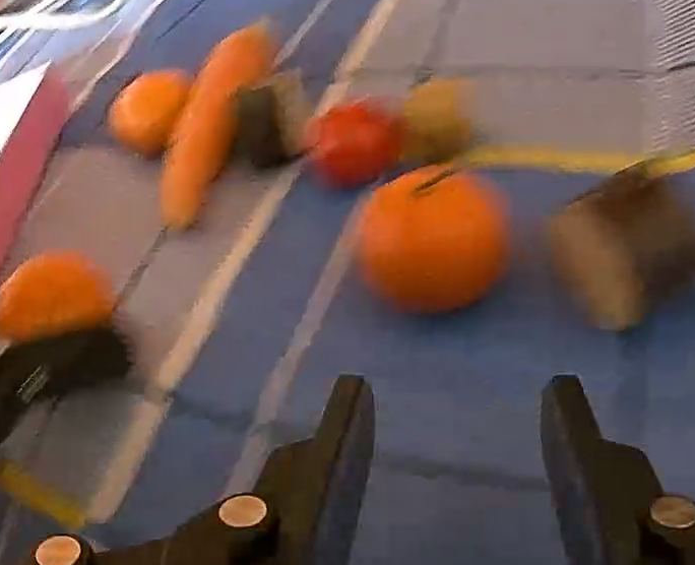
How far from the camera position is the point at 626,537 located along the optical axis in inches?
2.85

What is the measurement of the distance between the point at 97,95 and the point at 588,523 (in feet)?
1.110

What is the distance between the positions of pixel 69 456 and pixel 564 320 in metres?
0.156

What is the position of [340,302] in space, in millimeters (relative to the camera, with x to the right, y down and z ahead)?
(-2, 6, 187)

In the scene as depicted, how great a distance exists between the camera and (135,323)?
21.0cm

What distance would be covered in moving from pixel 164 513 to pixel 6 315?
72mm

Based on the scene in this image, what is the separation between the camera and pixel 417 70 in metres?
0.247

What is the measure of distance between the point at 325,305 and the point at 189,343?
0.153 ft

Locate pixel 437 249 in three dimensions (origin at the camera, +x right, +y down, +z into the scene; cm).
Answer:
(2.2, -0.8, 15.3)

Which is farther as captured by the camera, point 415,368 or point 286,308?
point 286,308

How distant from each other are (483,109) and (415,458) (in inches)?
5.24

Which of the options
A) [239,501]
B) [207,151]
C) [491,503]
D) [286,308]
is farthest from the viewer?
[207,151]

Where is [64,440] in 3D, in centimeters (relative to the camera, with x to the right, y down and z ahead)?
(-9.4, 5.2, 18.7)

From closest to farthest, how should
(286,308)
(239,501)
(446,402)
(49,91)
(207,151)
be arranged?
(239,501)
(446,402)
(286,308)
(207,151)
(49,91)

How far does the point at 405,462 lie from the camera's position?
0.149m

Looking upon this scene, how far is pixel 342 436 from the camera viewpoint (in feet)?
0.328

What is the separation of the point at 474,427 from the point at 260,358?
2.66 inches

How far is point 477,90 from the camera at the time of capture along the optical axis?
22.7 centimetres

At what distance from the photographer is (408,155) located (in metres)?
0.213

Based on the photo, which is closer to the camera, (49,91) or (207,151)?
(207,151)

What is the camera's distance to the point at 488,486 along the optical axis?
13.8 cm

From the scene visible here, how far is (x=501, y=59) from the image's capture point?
0.234 metres

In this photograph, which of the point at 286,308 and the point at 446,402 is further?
the point at 286,308
